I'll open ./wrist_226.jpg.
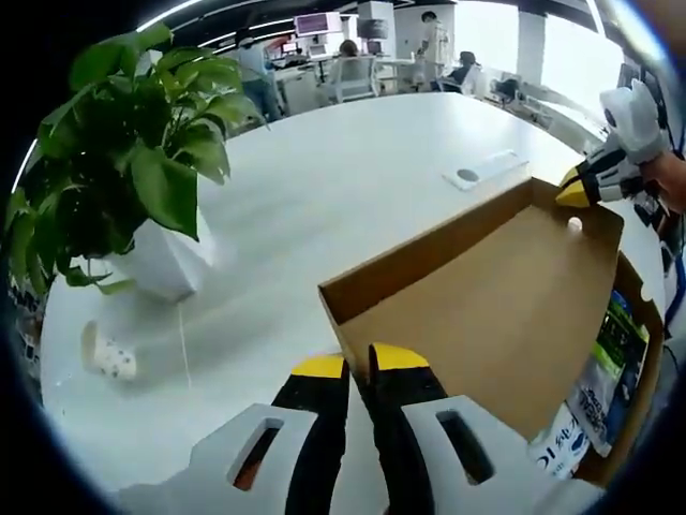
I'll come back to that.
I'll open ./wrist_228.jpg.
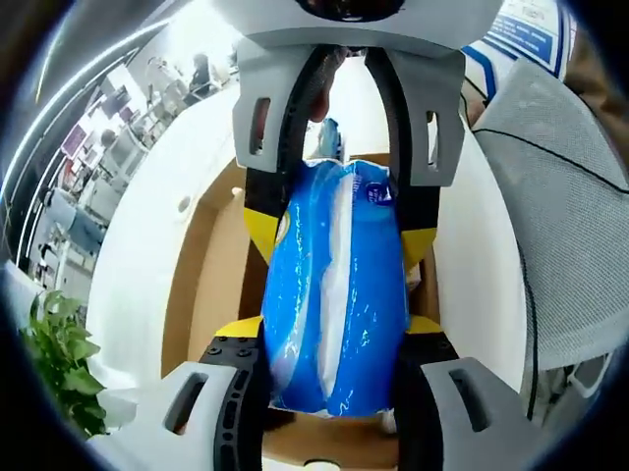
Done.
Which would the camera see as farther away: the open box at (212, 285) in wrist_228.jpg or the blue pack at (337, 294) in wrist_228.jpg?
the open box
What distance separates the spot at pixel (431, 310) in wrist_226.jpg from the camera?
158 mm
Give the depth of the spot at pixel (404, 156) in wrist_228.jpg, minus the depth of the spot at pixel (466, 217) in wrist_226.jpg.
-95 mm
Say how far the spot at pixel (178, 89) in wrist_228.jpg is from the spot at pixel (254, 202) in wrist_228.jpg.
3503 mm
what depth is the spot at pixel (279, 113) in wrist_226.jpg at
2115 mm
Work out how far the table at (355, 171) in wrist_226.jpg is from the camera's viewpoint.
380 mm
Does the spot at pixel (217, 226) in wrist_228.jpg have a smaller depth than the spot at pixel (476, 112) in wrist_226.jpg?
yes
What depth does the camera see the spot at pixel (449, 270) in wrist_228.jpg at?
211 mm
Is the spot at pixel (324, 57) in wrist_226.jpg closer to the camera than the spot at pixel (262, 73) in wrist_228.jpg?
no
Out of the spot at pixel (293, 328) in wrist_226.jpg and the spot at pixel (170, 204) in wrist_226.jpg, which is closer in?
the spot at pixel (170, 204) in wrist_226.jpg
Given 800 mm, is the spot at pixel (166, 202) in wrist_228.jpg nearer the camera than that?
yes
